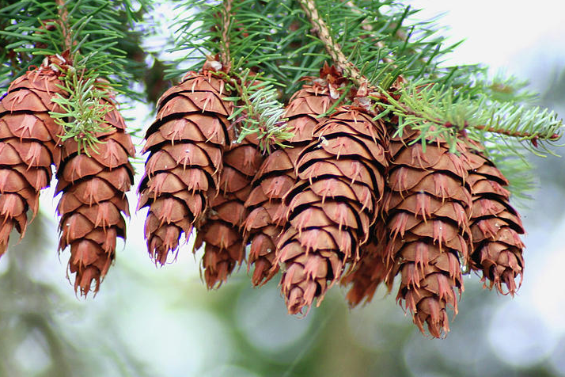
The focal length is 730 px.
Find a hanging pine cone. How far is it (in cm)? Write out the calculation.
Pixel: (427, 228)
Endpoints: (416, 133), (434, 336)
Size in the image = √((434 - 416)² + (336 - 133)²) = 204 px
Real size ≈ 7.3 cm
Depth = focal length × real size / size in the image = 730 × 7.3 / 204 = 26.1 cm
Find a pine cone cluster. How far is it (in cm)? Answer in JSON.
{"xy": [257, 192], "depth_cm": 27.3}
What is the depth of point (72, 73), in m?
0.29
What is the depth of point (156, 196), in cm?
26.0
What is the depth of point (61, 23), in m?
0.30
